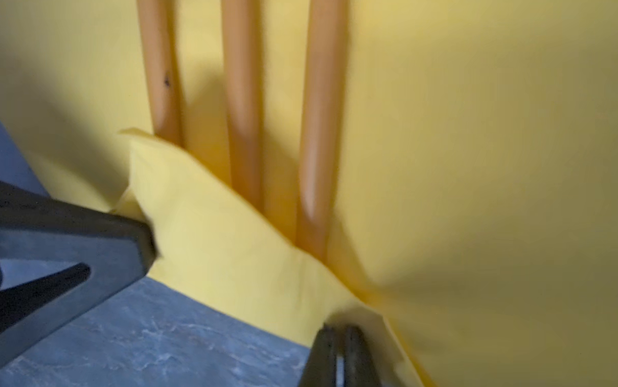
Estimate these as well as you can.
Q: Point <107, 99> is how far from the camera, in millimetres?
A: Somewhere near 115 mm.
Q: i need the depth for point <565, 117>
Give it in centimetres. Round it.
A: 6 cm, roughly.
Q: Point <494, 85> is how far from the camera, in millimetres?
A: 62 mm.
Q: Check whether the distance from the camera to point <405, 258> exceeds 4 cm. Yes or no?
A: yes
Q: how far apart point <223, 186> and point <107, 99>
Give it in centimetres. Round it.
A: The distance is about 5 cm.
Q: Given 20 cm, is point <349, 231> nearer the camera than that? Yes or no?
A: yes
